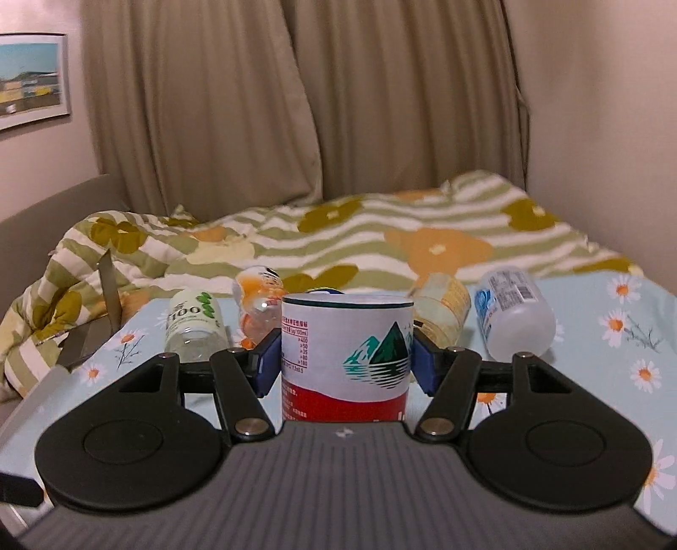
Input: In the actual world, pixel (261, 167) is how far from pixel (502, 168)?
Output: 44.0in.
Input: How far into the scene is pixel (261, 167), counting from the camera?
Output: 53.6in.
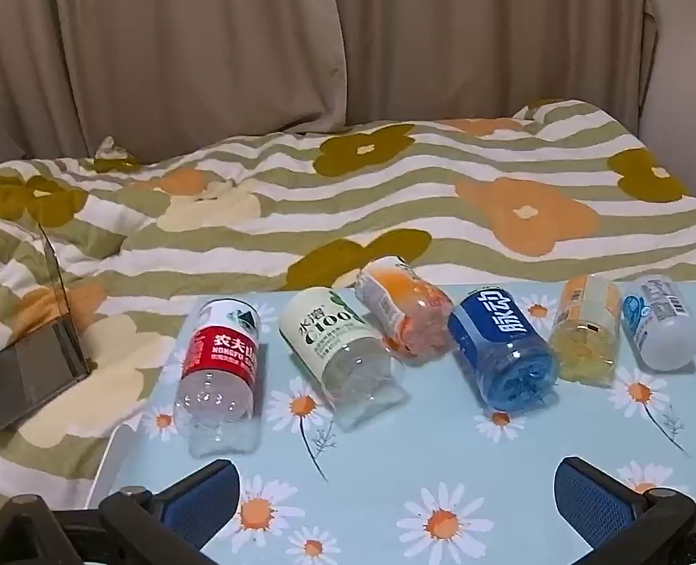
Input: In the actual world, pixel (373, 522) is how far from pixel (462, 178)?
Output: 32.5in.
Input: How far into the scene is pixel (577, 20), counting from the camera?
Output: 51.5in.
